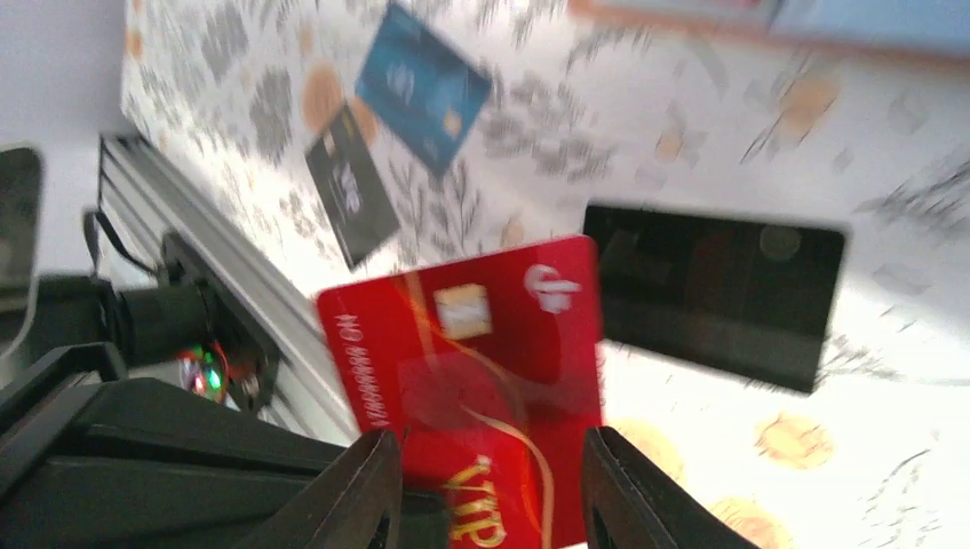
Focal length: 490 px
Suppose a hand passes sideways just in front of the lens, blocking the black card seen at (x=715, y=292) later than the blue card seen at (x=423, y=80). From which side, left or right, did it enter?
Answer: left
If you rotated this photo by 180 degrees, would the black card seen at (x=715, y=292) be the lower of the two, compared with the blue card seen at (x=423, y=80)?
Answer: no
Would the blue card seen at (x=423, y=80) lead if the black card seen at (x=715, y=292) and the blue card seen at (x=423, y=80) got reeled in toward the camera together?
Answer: no
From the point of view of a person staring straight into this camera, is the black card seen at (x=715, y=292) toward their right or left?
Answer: left
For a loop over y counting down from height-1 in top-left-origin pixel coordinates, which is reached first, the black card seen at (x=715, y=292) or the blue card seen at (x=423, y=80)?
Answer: the black card
